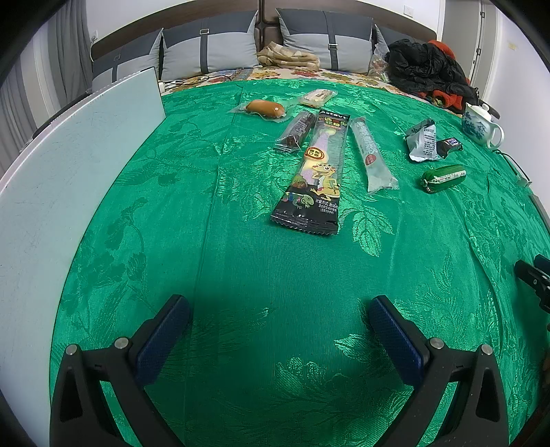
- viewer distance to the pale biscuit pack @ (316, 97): 27.4 centimetres
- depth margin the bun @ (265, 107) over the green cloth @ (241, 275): 12.3 centimetres
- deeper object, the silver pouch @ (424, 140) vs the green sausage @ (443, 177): the silver pouch
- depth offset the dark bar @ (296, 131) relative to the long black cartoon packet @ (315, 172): 3.7 centimetres
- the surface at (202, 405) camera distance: 7.8 centimetres
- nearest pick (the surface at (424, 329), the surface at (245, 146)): the surface at (424, 329)
